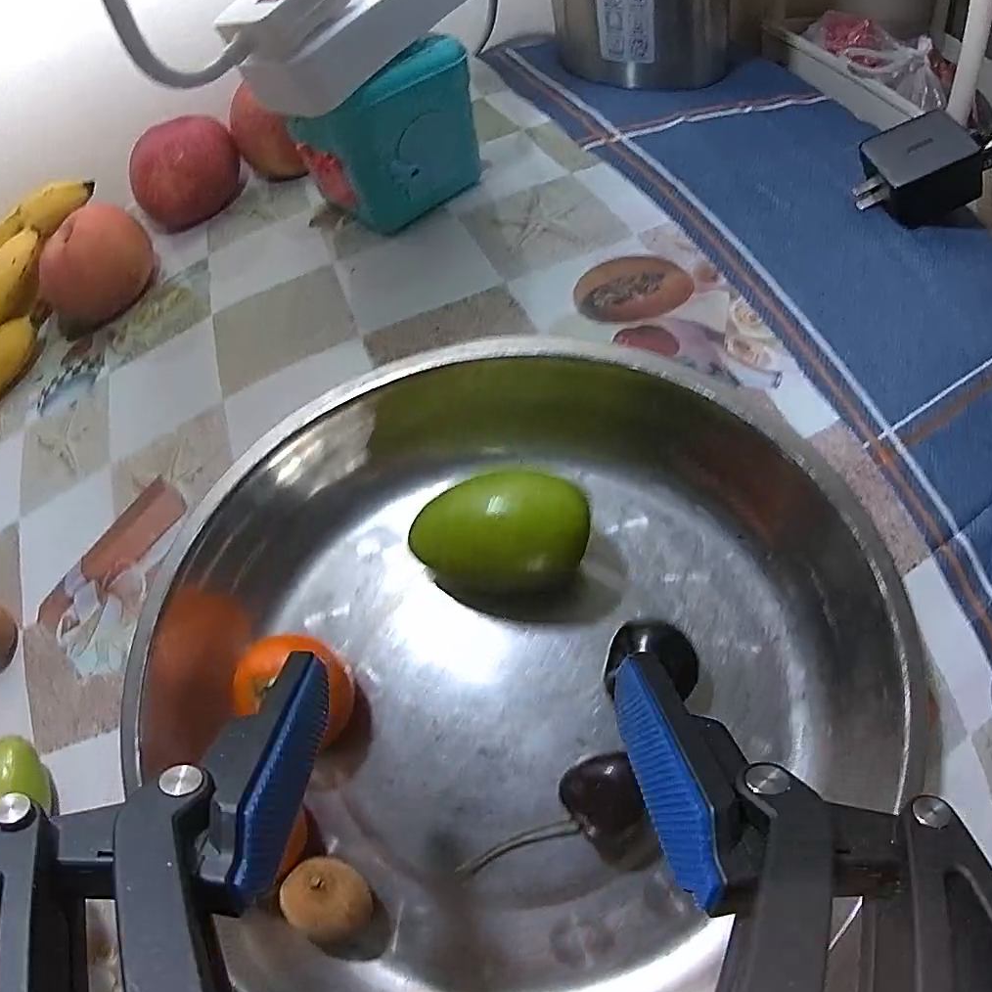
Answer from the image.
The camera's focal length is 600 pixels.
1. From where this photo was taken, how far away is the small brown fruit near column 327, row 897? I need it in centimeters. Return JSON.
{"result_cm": 13.8}
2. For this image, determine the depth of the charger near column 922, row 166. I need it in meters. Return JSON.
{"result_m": 0.199}
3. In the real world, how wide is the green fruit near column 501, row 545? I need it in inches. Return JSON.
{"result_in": 1.4}
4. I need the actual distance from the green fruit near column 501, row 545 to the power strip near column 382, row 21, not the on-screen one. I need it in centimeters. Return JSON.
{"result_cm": 21.4}
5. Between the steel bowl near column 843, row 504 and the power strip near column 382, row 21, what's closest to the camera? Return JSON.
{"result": "steel bowl"}
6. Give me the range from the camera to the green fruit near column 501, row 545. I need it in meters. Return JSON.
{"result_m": 0.167}
